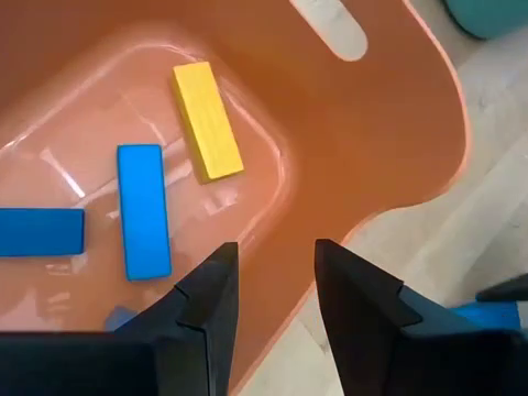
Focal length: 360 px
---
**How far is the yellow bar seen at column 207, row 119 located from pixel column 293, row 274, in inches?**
4.2

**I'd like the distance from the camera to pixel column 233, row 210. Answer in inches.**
9.1

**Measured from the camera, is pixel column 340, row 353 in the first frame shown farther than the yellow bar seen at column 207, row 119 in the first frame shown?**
No

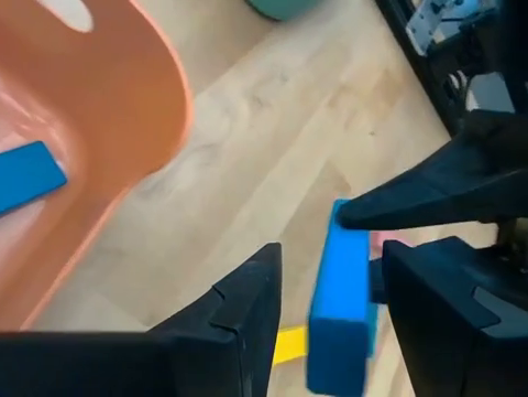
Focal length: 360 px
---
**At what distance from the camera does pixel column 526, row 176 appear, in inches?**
4.2

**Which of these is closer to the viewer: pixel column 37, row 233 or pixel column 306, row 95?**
pixel column 37, row 233

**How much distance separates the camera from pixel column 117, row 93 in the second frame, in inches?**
7.6

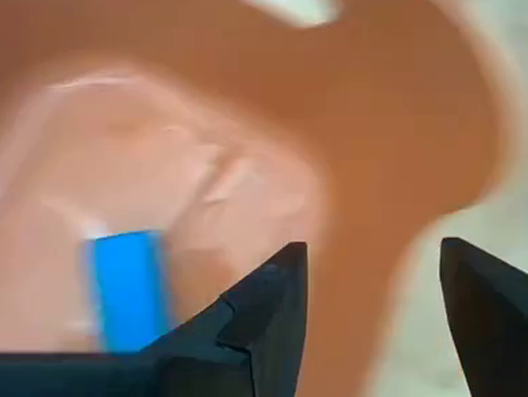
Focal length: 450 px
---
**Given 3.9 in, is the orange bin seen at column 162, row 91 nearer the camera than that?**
No

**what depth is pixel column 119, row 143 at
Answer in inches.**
8.3

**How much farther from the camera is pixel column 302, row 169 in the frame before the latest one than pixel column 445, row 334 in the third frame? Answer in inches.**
5.9

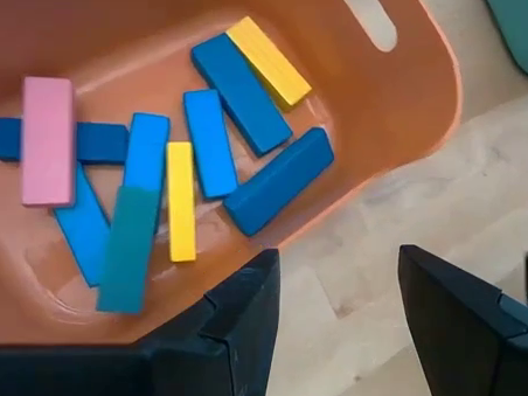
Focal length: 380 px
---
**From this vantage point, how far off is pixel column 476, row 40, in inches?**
14.0

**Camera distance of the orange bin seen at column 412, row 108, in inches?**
8.5

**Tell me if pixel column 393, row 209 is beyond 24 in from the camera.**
No

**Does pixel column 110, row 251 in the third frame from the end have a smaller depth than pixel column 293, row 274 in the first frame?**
No

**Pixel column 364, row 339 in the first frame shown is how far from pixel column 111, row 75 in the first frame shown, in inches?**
7.9

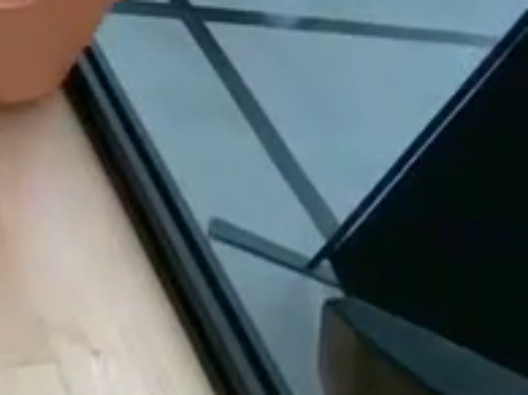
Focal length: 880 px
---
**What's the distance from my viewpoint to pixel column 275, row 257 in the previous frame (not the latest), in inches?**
3.8

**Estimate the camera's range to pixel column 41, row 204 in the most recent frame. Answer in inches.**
15.3

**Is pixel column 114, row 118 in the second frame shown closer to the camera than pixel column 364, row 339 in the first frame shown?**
No

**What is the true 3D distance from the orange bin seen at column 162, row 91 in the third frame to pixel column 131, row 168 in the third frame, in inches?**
1.5

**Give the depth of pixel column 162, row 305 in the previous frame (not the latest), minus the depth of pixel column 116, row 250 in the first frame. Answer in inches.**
2.0

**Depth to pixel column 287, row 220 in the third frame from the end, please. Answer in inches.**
8.6

